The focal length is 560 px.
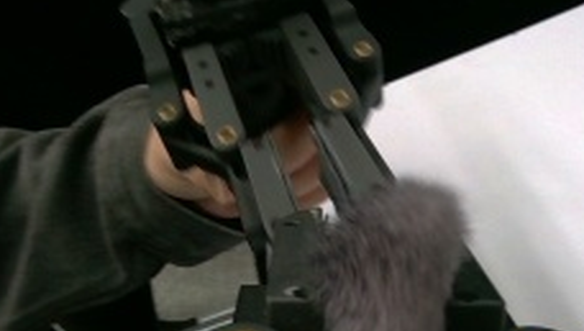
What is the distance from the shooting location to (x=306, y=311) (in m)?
0.077

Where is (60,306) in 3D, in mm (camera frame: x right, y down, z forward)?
(-137, 84, 327)

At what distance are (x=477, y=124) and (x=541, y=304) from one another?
18.0cm

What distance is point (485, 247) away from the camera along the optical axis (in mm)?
310

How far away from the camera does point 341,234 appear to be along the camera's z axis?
3.47 inches

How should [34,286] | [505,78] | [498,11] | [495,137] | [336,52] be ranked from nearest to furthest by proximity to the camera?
[336,52] → [34,286] → [495,137] → [505,78] → [498,11]

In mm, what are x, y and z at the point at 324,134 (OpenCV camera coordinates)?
(9, -8, 153)

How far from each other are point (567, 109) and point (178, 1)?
29.7 centimetres

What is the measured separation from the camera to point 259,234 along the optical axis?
0.137 m

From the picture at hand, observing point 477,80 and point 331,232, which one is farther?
point 477,80

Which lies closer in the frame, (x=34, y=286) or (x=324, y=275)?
(x=324, y=275)

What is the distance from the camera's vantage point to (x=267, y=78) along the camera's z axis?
0.663 ft

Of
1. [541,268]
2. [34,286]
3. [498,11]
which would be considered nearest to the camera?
[541,268]

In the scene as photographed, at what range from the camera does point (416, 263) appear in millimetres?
80

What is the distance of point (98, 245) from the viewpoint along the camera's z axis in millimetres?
312

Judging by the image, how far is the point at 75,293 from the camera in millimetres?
322

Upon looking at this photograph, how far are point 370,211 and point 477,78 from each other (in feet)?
1.363

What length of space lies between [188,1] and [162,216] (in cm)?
12.2

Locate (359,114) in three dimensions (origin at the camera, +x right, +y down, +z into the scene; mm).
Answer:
(20, -14, 161)

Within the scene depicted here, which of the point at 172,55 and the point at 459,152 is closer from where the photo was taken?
the point at 172,55

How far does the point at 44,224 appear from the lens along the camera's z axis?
1.012 feet

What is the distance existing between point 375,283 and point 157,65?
0.128m
